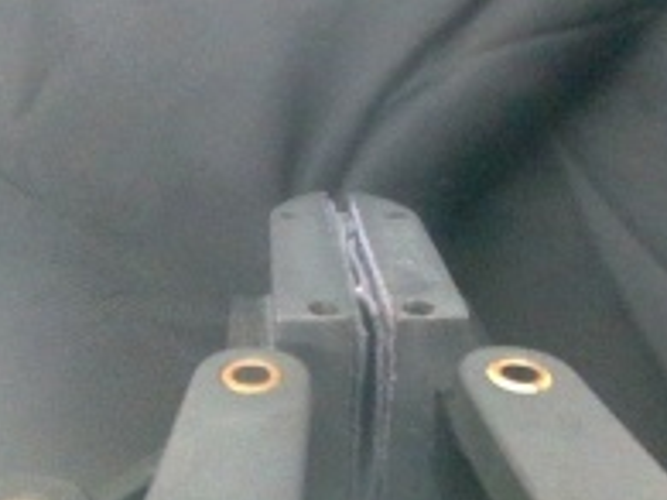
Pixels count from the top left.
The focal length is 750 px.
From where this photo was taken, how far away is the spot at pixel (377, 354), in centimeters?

Looks like 8.2 cm.

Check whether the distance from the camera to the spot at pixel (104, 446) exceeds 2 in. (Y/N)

Y

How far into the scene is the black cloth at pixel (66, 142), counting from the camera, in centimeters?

Maybe 16.2 cm.

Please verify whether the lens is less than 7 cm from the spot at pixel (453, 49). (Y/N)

N

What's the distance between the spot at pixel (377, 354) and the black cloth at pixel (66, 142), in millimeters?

About 109 mm apart.

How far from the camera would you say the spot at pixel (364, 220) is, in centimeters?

I'd say 9.8 cm.

